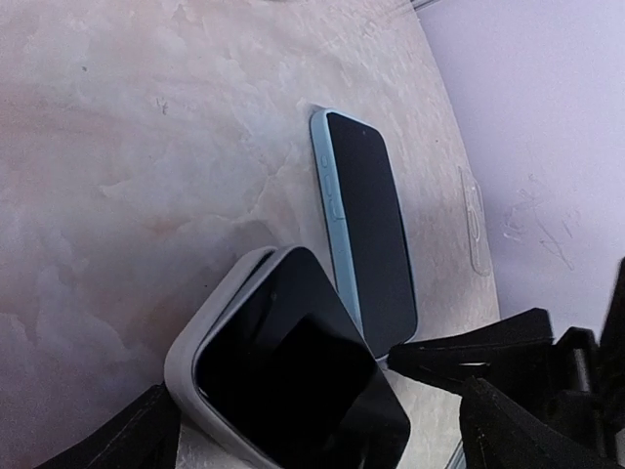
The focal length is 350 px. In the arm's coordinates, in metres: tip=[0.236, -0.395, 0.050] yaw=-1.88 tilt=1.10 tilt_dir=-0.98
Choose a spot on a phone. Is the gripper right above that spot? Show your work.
Phone: pixel (274, 371)
Where the gripper would land: (269, 399)
Offset right in the picture ~ 0.003 m
Offset up in the picture ~ 0.009 m
Picture right, in the arm's axes = (cos(yaw), sin(yaw)) = (cos(-1.88), sin(-1.88)) = (-0.304, -0.953)
Picture up, in the arm's axes = (-sin(yaw), cos(yaw)) = (0.953, -0.304)
Move = offset right * picture right + offset up * picture up = 0.003 * (-0.304, -0.953) + 0.009 * (0.953, -0.304) = (0.008, -0.006) m
New position = tip + move = (0.236, -0.395) + (0.008, -0.006) = (0.244, -0.401) m
Distance to move = sqrt(0.008**2 + (-0.006)**2) = 0.010 m
Lined up (within 0.02 m)? 0.010 < 0.02, so yes
